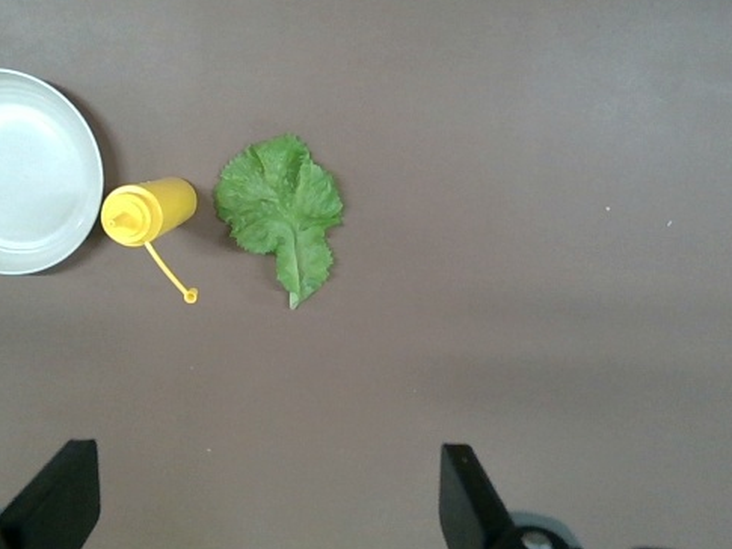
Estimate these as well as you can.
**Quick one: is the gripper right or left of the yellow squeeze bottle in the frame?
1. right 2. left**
1

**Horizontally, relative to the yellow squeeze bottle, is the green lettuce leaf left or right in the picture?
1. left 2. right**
2

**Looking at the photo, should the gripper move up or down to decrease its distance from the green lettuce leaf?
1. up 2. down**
1

